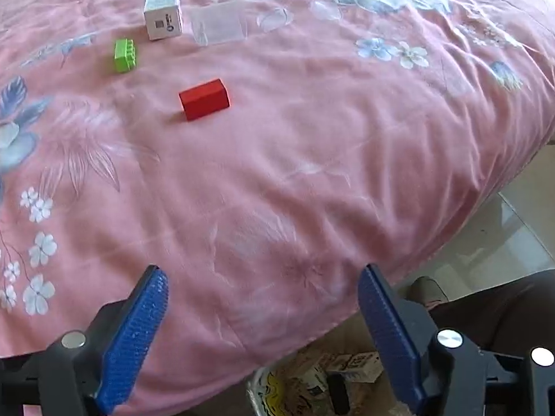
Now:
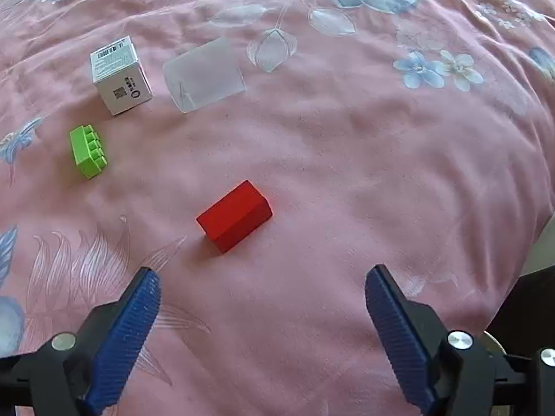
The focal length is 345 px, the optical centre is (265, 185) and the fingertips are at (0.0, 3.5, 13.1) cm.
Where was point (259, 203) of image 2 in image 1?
[220, 91]
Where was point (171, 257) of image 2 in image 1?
[154, 118]
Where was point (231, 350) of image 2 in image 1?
[167, 172]
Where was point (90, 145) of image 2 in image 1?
[128, 50]
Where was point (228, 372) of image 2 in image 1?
[159, 186]
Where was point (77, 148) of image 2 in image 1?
[118, 50]
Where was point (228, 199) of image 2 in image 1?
[202, 86]
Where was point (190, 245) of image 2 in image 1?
[169, 113]
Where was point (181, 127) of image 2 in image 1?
[193, 53]
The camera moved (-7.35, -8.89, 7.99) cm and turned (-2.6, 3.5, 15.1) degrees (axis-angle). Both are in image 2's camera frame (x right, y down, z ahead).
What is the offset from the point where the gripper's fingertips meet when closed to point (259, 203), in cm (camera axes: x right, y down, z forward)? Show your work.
Match in image 1: (220, 91)
Lens distortion: small
With the camera's turn undone = (220, 91) rotated by (2.6, -3.5, -15.1) degrees = (172, 91)
Shift in y = 91 - 203 = -112 px
Pixels from centre = 91 - 185 = -94 px
Depth = (focal length * move down - pixels from centre * move ahead) / shift = (345 * (-8.89) - (-94) * 7.99) / (-112) = (-3067.05 - (-751.06)) / (-112) = -2315.99 / (-112) = 20.7 cm
Right of the camera = (x - centre x) * depth / focal length = (259 - 265) * 20.7 / 345 = -0.4 cm
Down from the camera = (y - centre y) * depth / focal length = (203 - 185) * 20.7 / 345 = 1.1 cm
Offset = (right, down, depth) - fingertips = (-0.4, 1.1, 20.7) - (0.0, 3.5, 13.1) = (-0.4, -2.4, 7.6) cm
Would the fingertips close on that exact spot? no
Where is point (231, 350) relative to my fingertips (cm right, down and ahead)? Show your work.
Match in image 1: (167, 172)
Lens distortion: too large to triangulate
Depth ≈ 17.2 cm
Right of the camera ≈ -1.9 cm
Down from the camera ≈ 9.0 cm
Offset = (right, down, depth) - fingertips = (-1.9, 9.0, 17.2) - (0.0, 3.5, 13.1) = (-1.9, 5.5, 4.1) cm
Would the fingertips close on that exact spot? no
